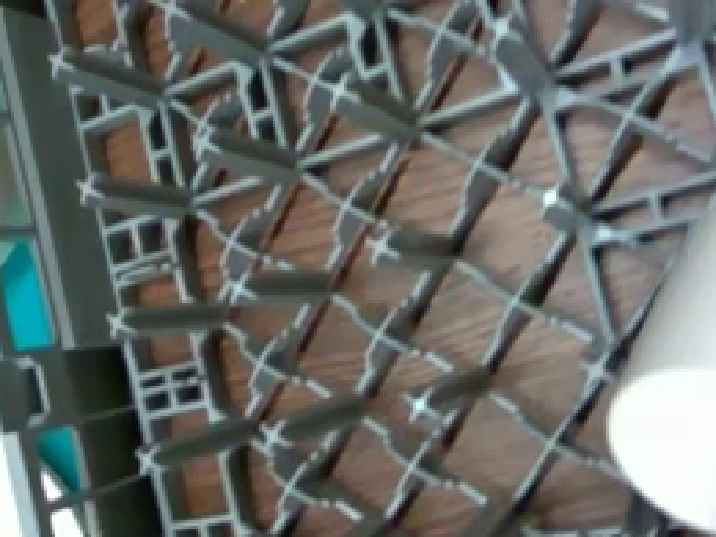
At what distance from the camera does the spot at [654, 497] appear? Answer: 10.3 in
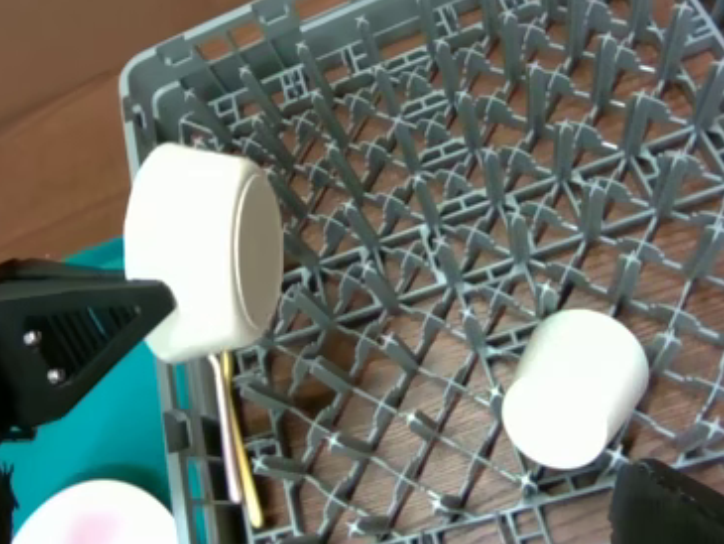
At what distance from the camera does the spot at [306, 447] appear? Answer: 19.7 in
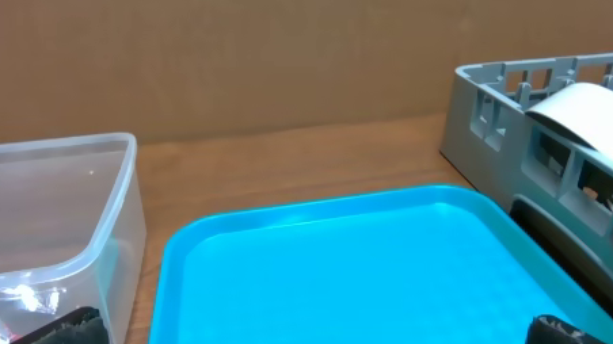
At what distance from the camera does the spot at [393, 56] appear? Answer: 24.0 in
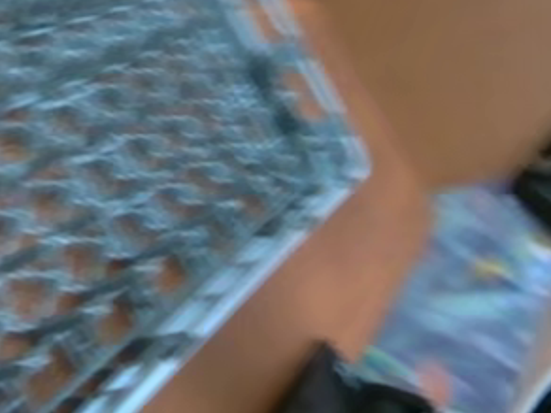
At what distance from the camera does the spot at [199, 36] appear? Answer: 25.9 in
